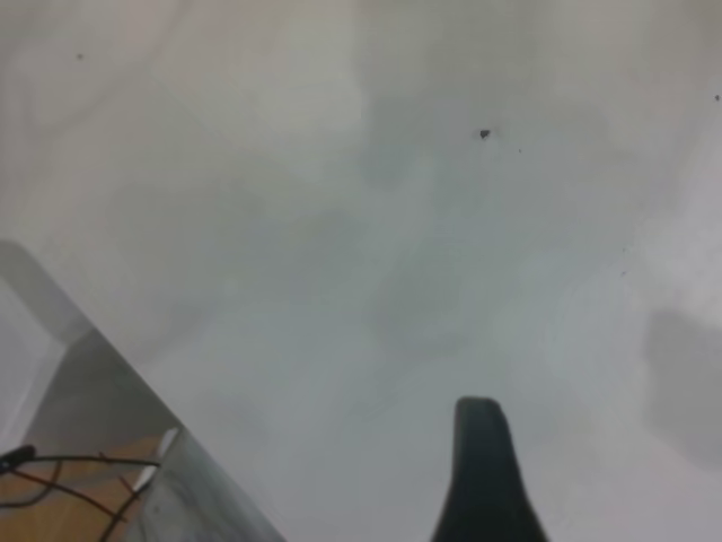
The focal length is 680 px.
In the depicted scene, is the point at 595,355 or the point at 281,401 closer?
the point at 595,355

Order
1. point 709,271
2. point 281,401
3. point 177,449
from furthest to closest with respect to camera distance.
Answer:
point 177,449
point 281,401
point 709,271

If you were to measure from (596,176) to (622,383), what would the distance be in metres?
0.089

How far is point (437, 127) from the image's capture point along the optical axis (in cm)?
33.4

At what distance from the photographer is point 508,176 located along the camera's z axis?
12.47 inches

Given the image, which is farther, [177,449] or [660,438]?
[177,449]

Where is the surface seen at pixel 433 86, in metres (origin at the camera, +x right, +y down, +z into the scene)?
(0.038, -0.093, 0.335)

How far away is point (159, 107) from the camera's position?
1.391 ft

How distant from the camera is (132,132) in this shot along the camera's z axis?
43.6 cm

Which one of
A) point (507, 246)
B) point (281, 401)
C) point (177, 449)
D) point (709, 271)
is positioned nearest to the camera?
point (709, 271)

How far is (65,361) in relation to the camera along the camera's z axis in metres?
1.081

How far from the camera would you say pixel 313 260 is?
1.211 feet

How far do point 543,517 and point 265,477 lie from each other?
15.4 centimetres

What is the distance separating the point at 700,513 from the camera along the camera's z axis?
0.910 ft

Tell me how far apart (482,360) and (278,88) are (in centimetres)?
18.6

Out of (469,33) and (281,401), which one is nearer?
(469,33)

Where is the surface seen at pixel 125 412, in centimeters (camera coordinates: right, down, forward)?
(-44.0, 26.1, 132.8)

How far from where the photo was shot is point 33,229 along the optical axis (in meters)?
0.483

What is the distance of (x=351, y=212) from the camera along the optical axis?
14.08 inches

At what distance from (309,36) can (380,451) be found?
22.2cm

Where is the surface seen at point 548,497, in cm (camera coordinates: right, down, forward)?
(8.6, 9.8, 30.7)

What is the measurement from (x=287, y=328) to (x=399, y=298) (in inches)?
2.79

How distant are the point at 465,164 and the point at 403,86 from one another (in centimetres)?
5.3
